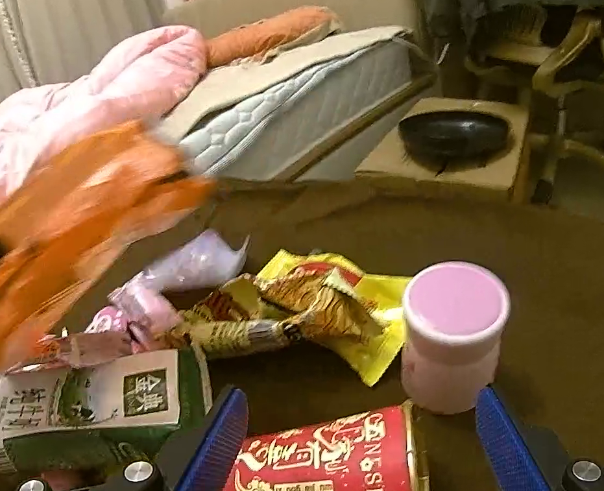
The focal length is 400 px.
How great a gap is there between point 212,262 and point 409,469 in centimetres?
21.9

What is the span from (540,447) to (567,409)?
0.14m

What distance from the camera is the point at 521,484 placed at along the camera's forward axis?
67 mm

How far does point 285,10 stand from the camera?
53.74 inches

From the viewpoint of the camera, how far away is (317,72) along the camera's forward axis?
838 mm

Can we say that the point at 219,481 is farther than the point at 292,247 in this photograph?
No

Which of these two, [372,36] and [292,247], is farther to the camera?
[372,36]

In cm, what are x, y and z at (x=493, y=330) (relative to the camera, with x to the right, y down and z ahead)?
(8.1, 3.6, 15.5)

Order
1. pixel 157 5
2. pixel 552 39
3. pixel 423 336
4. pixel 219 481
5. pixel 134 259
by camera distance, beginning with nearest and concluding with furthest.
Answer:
1. pixel 219 481
2. pixel 423 336
3. pixel 134 259
4. pixel 552 39
5. pixel 157 5

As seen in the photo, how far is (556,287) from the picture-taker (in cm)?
23.0

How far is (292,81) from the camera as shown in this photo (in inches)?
31.46

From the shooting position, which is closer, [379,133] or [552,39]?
[552,39]

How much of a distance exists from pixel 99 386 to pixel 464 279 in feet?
0.66

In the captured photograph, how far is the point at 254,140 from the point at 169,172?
23.68 inches

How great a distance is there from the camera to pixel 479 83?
1.39 m

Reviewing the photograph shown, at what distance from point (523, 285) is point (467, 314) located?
0.11 metres

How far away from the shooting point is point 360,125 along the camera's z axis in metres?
1.01

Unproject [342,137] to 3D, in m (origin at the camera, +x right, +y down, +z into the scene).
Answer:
(0.096, -0.268, 0.968)

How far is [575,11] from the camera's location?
0.66 metres

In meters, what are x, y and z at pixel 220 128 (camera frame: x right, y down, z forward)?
(-0.151, -0.214, 0.701)

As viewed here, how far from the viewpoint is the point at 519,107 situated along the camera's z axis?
88.9cm

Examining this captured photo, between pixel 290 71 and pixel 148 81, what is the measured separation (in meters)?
0.34

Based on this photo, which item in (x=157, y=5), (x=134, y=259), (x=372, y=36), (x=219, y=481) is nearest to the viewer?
(x=219, y=481)
